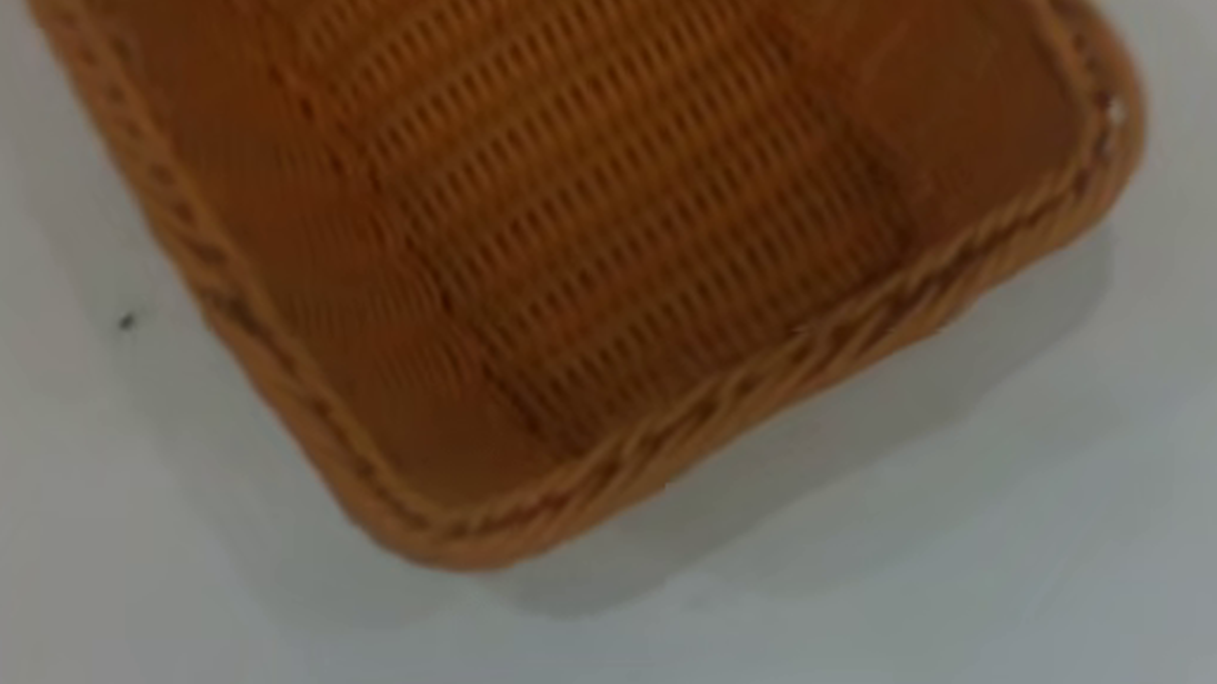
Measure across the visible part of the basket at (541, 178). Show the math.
Physical span ≈ 20.6 cm
Edges: (152, 222), (1092, 222)
Span in the image = 1092 − 152 = 940 px
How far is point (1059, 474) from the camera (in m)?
0.378
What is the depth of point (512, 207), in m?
0.410
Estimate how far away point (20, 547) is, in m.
0.409
